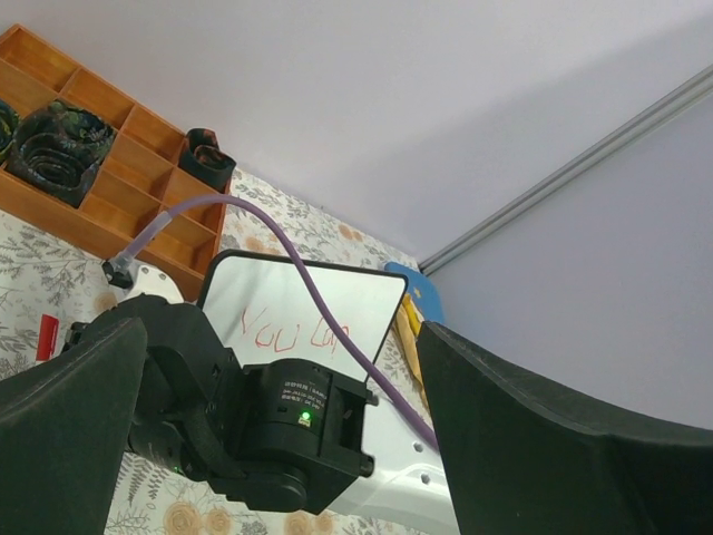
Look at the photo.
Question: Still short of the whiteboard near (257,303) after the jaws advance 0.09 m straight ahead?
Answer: yes

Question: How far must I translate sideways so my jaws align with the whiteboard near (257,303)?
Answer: left 0.030 m

